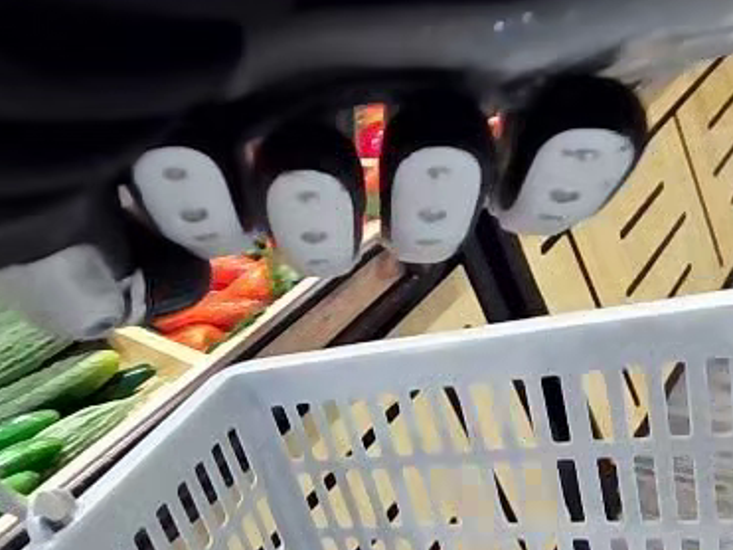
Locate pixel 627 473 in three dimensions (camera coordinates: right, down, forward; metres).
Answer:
(0.115, 0.088, 0.275)

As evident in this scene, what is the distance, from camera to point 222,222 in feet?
0.281

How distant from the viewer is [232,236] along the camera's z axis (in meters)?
0.087

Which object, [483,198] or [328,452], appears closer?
[483,198]

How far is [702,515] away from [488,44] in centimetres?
27.6

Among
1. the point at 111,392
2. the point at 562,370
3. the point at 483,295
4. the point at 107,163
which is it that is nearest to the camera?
the point at 107,163

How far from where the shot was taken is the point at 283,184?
7.6cm

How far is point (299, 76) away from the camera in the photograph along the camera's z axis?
7.8 cm

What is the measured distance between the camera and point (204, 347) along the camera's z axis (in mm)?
621

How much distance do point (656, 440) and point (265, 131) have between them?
0.884ft

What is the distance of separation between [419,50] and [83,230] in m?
0.050

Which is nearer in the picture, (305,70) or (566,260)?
(305,70)

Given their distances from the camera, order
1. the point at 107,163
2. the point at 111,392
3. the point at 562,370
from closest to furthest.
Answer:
the point at 107,163 → the point at 562,370 → the point at 111,392

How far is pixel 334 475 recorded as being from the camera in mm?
311

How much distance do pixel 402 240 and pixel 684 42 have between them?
0.148 feet

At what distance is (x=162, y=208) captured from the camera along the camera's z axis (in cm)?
8.1

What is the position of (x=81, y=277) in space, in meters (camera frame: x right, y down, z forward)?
(-0.040, 0.000, 0.081)

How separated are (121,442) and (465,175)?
492 mm

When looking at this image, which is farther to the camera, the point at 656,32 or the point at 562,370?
the point at 562,370

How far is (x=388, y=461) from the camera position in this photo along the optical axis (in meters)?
0.297

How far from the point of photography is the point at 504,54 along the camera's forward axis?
80 millimetres

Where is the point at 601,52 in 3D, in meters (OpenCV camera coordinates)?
(0.030, -0.029, 0.080)

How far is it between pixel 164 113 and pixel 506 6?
1.74 inches
